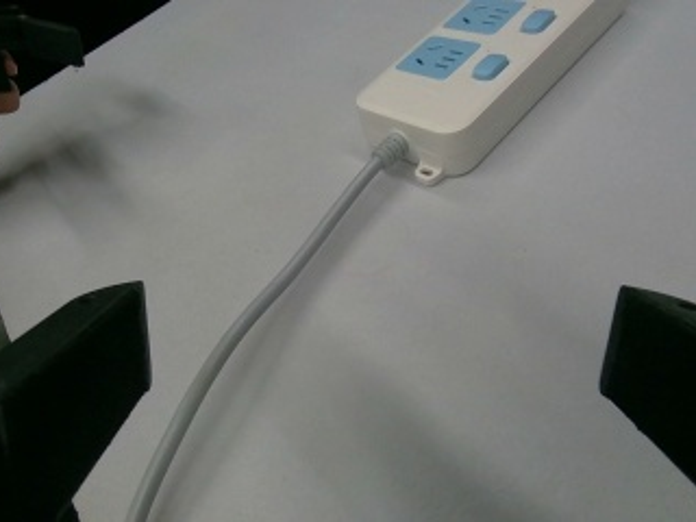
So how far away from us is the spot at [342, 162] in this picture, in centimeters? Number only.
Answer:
27
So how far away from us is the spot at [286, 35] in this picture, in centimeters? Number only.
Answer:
39
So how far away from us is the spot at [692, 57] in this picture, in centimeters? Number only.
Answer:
24
